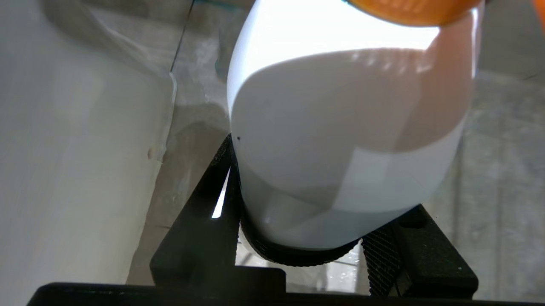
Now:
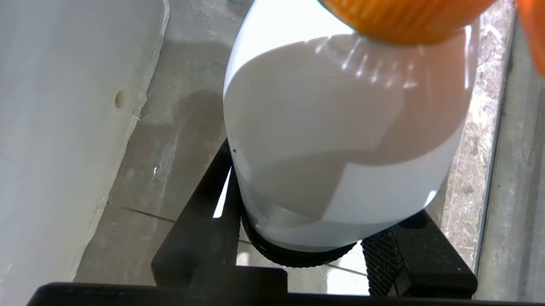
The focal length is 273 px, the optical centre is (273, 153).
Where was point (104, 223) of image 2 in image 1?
[144, 238]
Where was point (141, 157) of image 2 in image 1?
[165, 189]
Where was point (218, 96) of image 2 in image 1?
[215, 141]
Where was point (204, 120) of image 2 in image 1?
[206, 159]
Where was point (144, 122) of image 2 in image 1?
[165, 165]
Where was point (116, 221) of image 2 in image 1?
[152, 235]
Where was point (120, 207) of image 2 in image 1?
[154, 226]
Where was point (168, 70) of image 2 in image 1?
[179, 126]
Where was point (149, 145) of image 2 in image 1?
[170, 180]
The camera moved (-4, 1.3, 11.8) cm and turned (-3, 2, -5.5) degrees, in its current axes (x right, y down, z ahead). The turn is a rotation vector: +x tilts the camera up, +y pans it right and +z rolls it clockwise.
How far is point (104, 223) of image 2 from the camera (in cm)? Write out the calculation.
Same point in image 1: (144, 238)
Lens distortion: small
Corrected for the turn = (144, 238) rotated by (3, -2, 5.5) degrees = (127, 211)
Disparity in x = 127 - 104 = 23 px
Pixels from centre = 127 - 273 = -146 px
Depth = (focal length * move right - pixels from centre * move ahead) / disparity = (273 * (-4) - (-146) * 11.8) / 23 = (-1092 - (-1722.8)) / 23 = 630.8 / 23 = 27.4 cm
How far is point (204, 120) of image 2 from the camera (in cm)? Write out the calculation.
Same point in image 1: (206, 159)
Lens distortion: small
Corrected for the turn = (206, 159) rotated by (3, -2, 5.5) degrees = (196, 138)
Disparity in y = 138 - 120 = 18 px
Pixels from centre = 138 - 153 = -15 px
Depth = (focal length * move down - pixels from centre * move ahead) / disparity = (273 * 1.3 - (-15) * 11.8) / 18 = (354.9 - (-177)) / 18 = 531.9 / 18 = 29.5 cm
